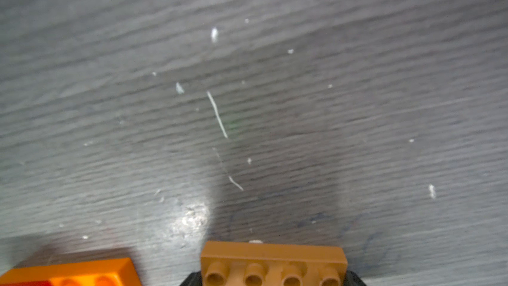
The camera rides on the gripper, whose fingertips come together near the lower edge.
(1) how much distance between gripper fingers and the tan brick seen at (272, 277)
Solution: 0.010 m.
